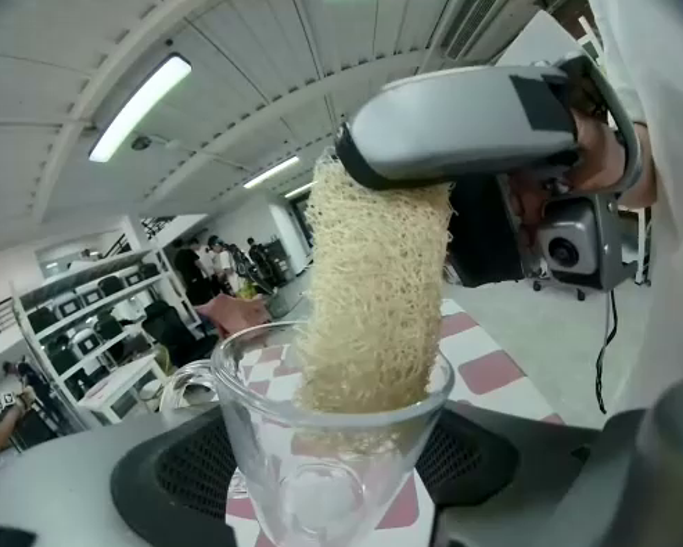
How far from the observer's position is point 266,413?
0.07 meters

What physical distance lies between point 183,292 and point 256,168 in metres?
3.07

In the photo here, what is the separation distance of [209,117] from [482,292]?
11.749 feet

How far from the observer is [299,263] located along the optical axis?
5.80m

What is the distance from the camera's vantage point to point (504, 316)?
1.43 metres

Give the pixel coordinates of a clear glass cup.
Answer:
(298, 500)

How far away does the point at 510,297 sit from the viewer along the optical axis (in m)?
1.60

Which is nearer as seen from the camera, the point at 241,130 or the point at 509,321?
the point at 509,321

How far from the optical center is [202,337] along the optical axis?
7.187ft

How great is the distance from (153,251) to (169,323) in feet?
4.18

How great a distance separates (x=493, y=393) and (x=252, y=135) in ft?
12.66

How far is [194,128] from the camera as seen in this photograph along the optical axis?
1.98 meters

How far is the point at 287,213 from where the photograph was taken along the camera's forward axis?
5706 millimetres

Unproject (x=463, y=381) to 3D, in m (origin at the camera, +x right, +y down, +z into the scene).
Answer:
(0.173, 0.145, 0.247)

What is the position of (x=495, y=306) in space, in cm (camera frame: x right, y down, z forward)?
(132.8, 25.4, 158.3)

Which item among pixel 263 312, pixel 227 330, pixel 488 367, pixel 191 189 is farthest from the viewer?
pixel 191 189

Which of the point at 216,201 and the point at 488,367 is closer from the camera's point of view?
the point at 488,367

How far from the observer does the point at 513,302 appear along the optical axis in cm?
152.2
